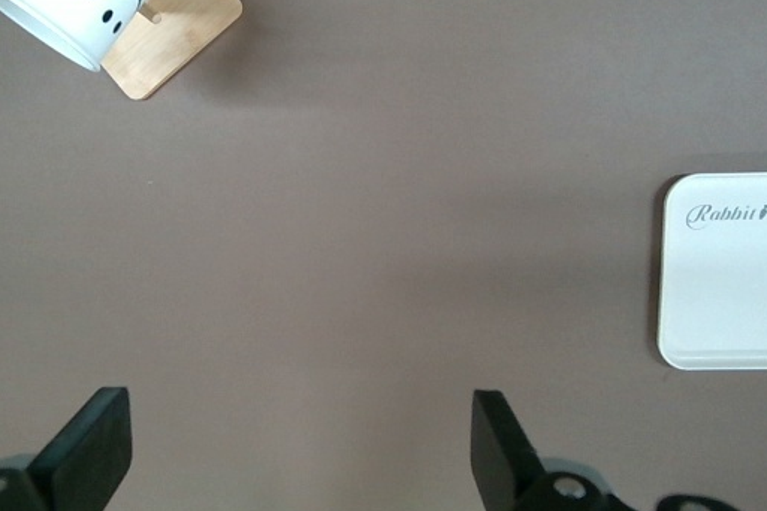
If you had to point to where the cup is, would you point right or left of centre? left
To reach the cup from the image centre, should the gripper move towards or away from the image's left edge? towards
